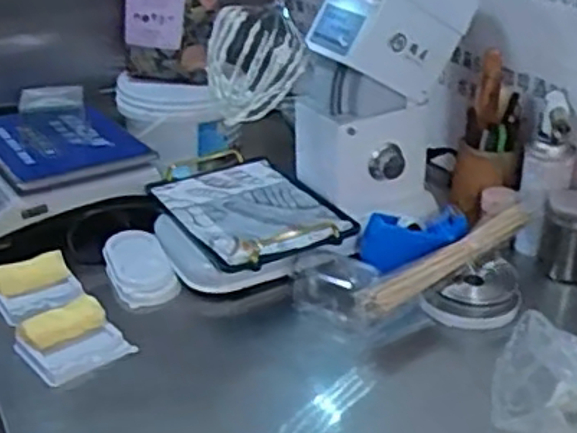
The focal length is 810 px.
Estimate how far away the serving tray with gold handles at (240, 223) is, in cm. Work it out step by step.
Opposite edges: (147, 187), (358, 231)
Physical span ≈ 32.5 cm
Span in the image = √((358 - 147)² + (231 - 187)²) = 216 px
Depth = focal length · physical span / span in the image = 810 · 32.5 / 216 = 121.9 cm
